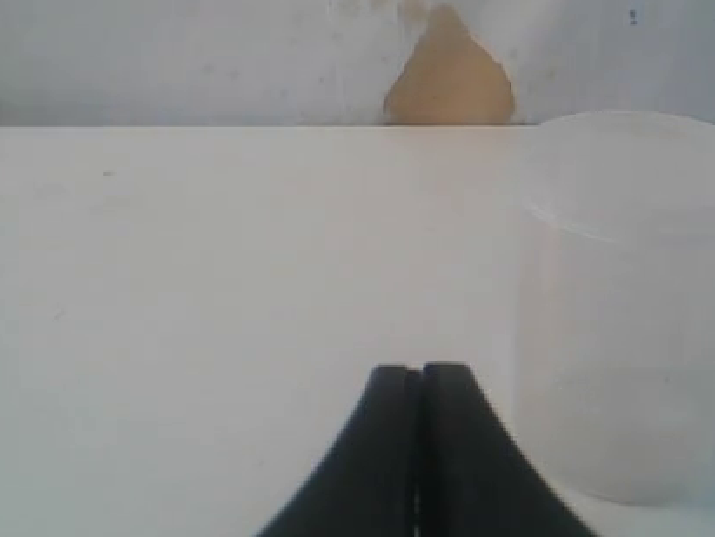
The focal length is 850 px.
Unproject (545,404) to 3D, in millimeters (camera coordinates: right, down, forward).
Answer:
(69, 50, 319)

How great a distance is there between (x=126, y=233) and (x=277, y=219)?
0.086 metres

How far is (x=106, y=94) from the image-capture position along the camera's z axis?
62.6cm

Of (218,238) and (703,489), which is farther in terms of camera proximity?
(218,238)

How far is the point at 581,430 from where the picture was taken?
313mm

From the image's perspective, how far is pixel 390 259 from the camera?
47.0cm

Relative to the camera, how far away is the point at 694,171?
28.3 cm

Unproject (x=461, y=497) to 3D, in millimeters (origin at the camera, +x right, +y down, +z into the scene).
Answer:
(10, 22, 84)

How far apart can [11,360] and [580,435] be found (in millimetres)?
253

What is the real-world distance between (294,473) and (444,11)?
1.194 ft

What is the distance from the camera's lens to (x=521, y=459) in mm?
92

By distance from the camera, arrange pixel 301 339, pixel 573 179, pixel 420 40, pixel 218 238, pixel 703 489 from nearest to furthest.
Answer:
pixel 573 179, pixel 703 489, pixel 301 339, pixel 218 238, pixel 420 40

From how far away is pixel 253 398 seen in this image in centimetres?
37.7

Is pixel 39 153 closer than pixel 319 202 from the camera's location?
No

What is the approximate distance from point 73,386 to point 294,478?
115 mm

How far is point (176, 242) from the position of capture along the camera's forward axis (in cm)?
49.2

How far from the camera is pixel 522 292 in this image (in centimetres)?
30.9

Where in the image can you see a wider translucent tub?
(634,311)
